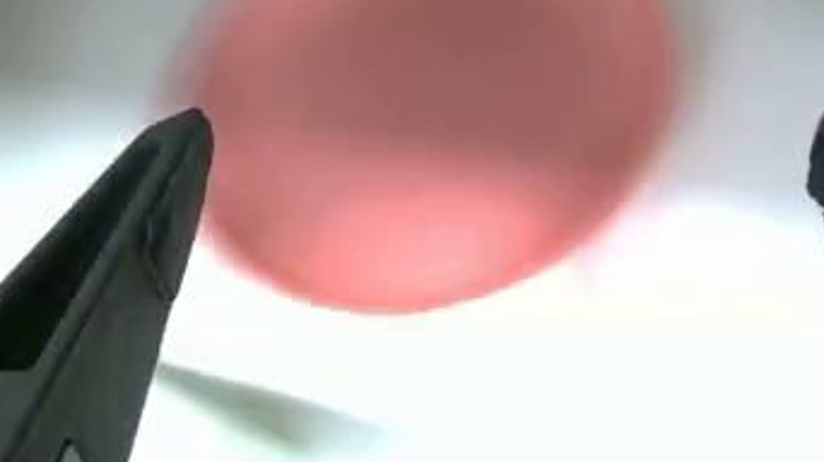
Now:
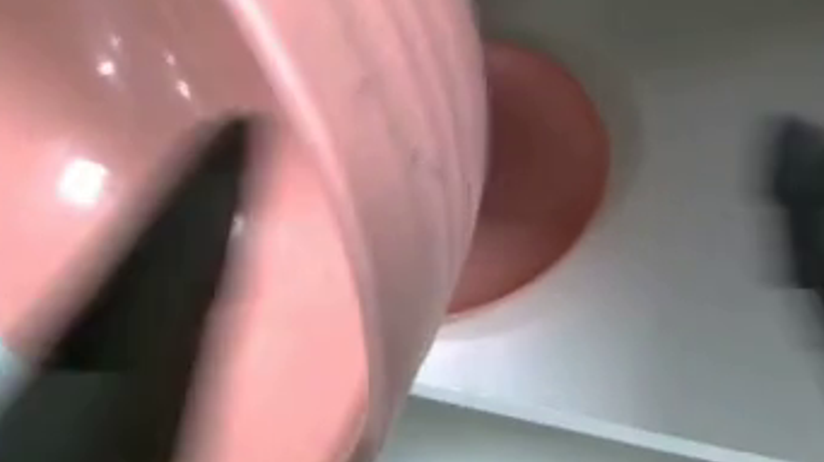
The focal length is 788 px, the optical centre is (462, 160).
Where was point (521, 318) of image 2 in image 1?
[542, 316]
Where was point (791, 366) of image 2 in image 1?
out of view
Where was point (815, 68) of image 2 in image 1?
out of view
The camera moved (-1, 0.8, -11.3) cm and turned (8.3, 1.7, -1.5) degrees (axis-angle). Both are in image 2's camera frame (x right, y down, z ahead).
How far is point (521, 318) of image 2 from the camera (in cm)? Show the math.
Match in image 1: (542, 316)
Lens distortion: small
Without the rotation = (542, 316) rotated by (-8.3, -1.7, 1.5) degrees = (515, 440)
Parallax in y = 440 - 318 = 122 px
Pixels from centre = 440 - 160 = 280 px
Depth = (focal length * move down - pixels from centre * move ahead) / parallax = (788 * 0.8 - 280 * (-11.3)) / 122 = (630.4 - (-3164)) / 122 = 3794.4 / 122 = 31.1 cm
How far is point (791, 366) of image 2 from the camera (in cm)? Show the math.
Match in image 1: out of view, so can't triangulate
Depth ≈ 28.6 cm
